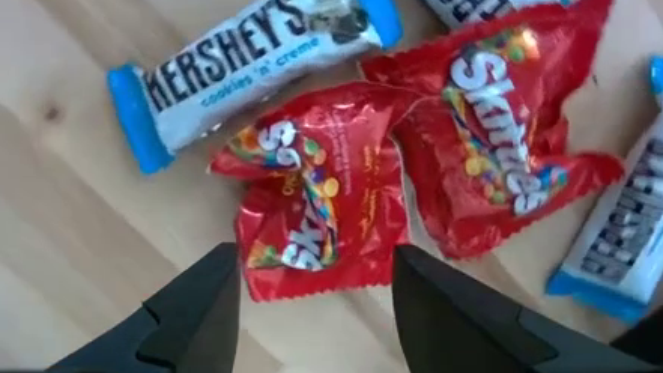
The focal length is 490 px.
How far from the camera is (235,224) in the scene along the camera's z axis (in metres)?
0.156

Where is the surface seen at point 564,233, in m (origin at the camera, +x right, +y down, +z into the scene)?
(0.084, 0.017, 0.186)

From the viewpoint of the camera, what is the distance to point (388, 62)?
152 mm

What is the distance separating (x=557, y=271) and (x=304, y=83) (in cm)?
11.6

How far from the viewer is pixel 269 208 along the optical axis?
15.3 centimetres

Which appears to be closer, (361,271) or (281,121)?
(281,121)

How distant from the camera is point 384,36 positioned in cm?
14.7

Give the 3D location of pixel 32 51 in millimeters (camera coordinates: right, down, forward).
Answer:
(-93, -42, 142)

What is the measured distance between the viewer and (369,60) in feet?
0.499

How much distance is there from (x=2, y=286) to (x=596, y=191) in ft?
0.702

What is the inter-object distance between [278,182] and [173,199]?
39 mm

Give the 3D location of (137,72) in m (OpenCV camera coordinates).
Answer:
(-0.058, -0.034, 0.140)

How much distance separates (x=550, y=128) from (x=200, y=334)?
13.4 cm

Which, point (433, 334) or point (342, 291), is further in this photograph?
point (342, 291)

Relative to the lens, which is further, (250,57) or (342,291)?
(342,291)

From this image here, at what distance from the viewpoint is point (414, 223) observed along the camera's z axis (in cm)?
17.8

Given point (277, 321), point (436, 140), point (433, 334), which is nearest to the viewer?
point (433, 334)

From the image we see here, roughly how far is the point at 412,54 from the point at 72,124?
109mm

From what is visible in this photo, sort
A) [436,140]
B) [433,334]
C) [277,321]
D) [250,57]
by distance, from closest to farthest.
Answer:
[433,334]
[250,57]
[436,140]
[277,321]

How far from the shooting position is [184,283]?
8.1 centimetres

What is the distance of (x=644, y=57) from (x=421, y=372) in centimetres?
13.9

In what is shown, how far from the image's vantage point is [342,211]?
0.488 feet

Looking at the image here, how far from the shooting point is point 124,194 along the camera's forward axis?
16.0 centimetres
